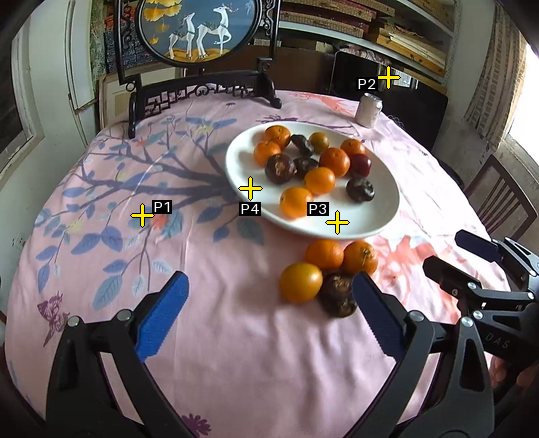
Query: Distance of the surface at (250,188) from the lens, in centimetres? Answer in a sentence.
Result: The depth of the surface at (250,188) is 25.7 centimetres.
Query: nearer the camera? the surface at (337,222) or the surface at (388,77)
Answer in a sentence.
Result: Of the surface at (337,222) and the surface at (388,77), nearest the camera position is the surface at (337,222).
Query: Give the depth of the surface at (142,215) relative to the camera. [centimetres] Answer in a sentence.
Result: From the viewpoint of this photo, the surface at (142,215) is 22.5 centimetres away.
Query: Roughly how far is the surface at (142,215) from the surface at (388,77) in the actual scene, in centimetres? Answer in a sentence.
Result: The distance from the surface at (142,215) to the surface at (388,77) is 141.2 centimetres.
